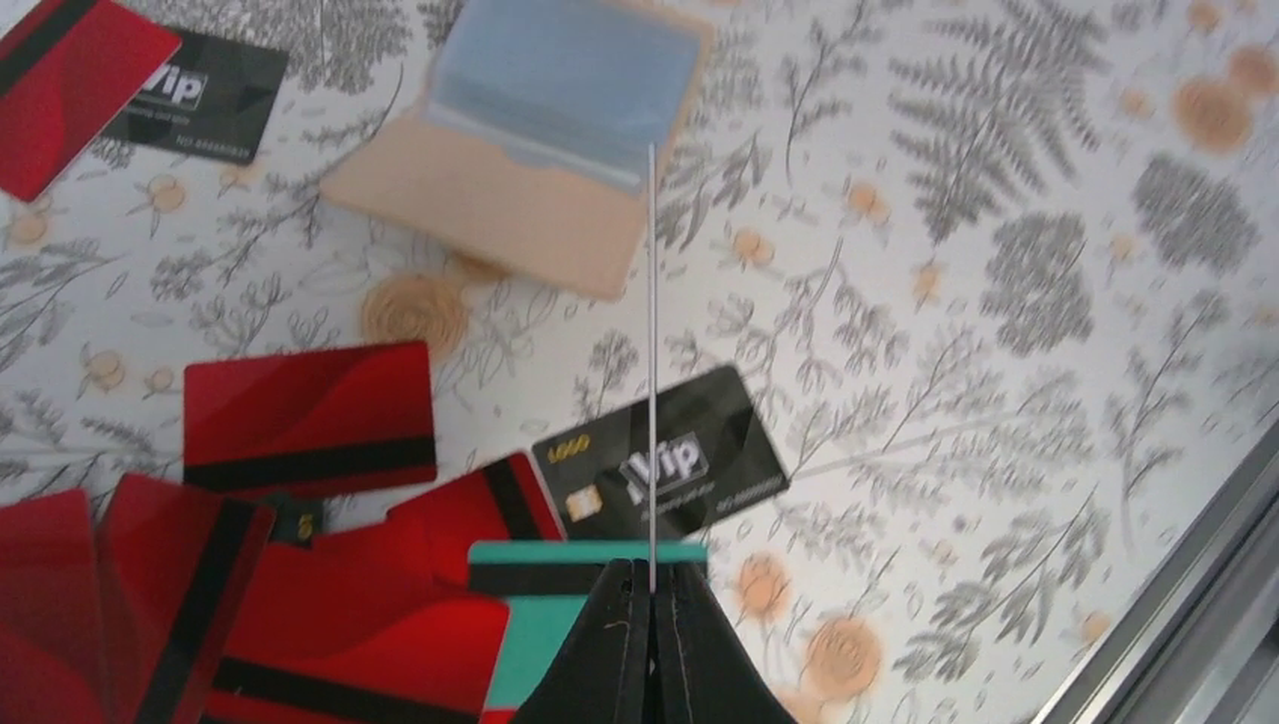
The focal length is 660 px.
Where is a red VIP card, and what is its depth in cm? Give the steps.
Location: (312, 421)
Endpoints: (185, 437), (432, 413)
Size in the image = √((432 − 185)² + (437 − 413)²) = 248 px
Physical size ≈ 8.5 cm
Depth = focal length × physical size ÷ size in the image = 660 × 8.5 ÷ 248 = 22.6 cm
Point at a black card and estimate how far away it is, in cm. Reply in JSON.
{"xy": [721, 474], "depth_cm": 24.7}
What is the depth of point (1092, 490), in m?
0.263
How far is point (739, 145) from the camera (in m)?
0.281
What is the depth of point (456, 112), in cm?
26.7
